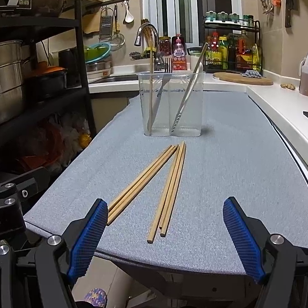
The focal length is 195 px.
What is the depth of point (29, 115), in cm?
57.2
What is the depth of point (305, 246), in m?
0.18
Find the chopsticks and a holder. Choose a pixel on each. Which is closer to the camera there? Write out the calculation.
Chopsticks: at (171, 189), depth ≈ 30.0 cm
Holder: at (171, 104), depth ≈ 44.3 cm
Comparison: 30.0 < 44.3
Closer: chopsticks
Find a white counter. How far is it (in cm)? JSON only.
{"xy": [299, 130], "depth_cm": 34.9}
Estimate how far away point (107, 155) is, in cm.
40.5
